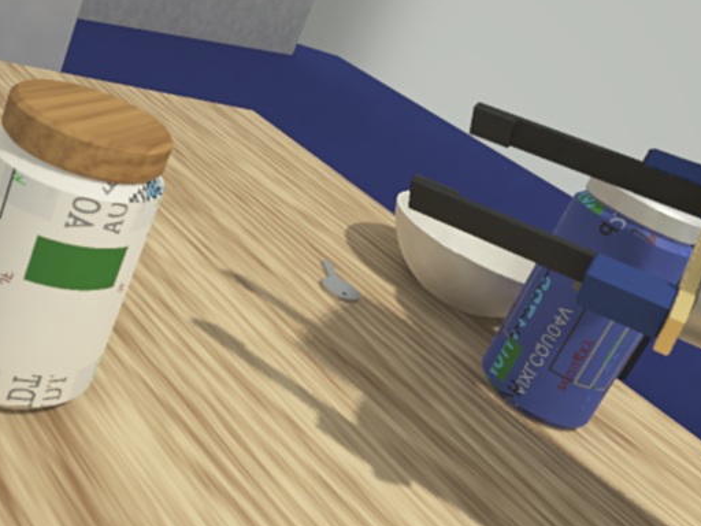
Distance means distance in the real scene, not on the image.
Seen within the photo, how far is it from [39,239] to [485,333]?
37.3 cm

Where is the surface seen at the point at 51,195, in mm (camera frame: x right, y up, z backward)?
(-99, 23, -254)

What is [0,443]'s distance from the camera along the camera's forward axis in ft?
0.91

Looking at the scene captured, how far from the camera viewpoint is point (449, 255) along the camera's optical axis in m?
0.54

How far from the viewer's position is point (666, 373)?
2.65 metres

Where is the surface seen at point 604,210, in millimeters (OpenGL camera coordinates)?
(146, 30, -435)

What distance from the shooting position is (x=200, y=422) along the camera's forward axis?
0.34 metres

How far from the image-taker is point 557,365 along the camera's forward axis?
455 millimetres

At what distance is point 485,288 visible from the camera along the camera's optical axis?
1.772 ft

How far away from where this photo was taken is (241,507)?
11.83 inches

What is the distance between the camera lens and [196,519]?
285 millimetres

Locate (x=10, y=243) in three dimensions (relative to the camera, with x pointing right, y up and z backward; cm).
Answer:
(-11.5, 0.7, -26.1)

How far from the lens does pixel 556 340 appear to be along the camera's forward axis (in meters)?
0.45
